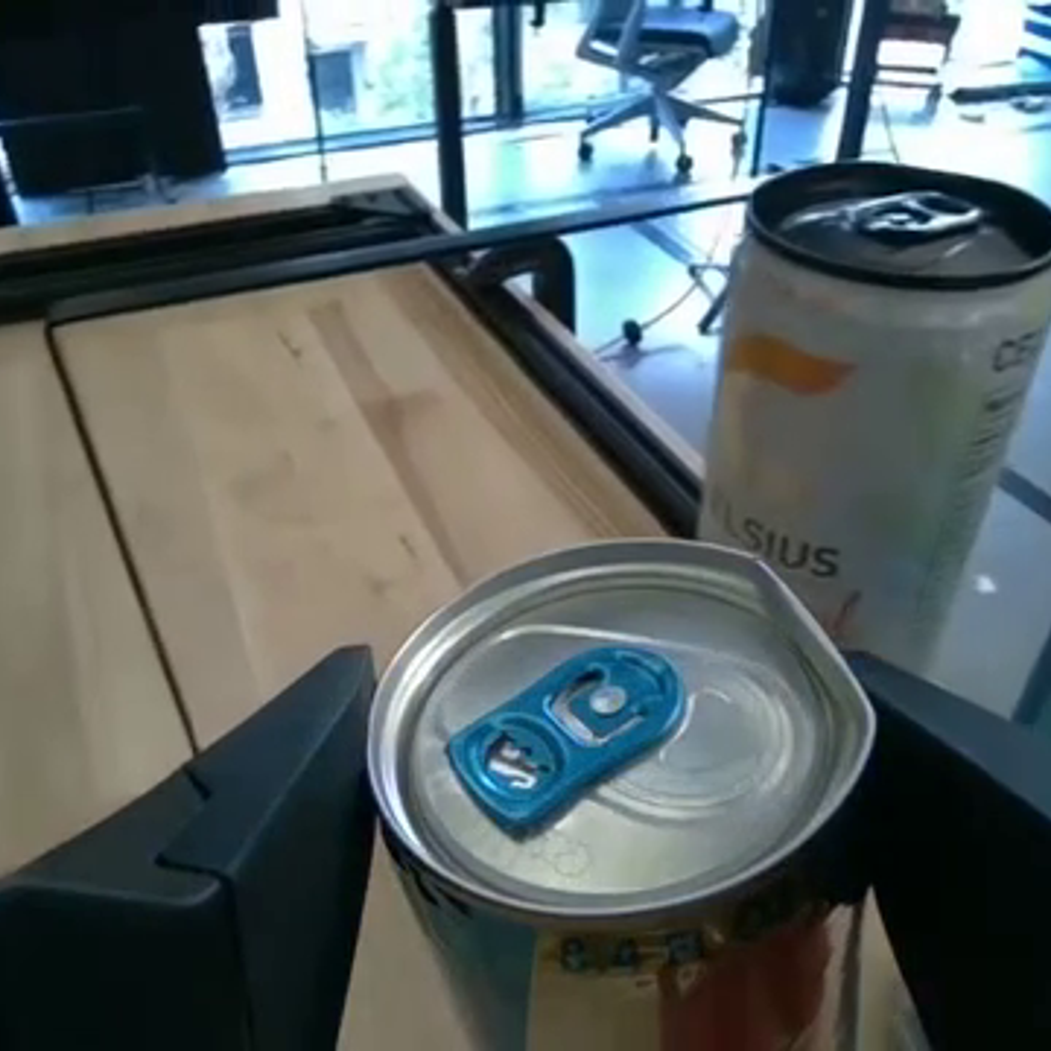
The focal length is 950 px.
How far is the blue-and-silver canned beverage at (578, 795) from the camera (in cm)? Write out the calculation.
Real size: about 4.4 cm
Opposite edges: (378, 795), (848, 795)
Size in pixels = 848 - 378 = 470 px
Depth = focal length * real size / size in pixels = 950 * 4.4 / 470 = 8.9 cm
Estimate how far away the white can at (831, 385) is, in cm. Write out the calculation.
Real size: about 5.3 cm
Opposite edges: (720, 348), (1008, 444)
Size in pixels = sqrt((1008 - 720)^2 + (444 - 348)^2) = 304 px
Depth = focal length * real size / size in pixels = 950 * 5.3 / 304 = 16.6 cm
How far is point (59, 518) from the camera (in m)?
0.436
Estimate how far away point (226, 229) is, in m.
0.684
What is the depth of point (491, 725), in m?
0.099
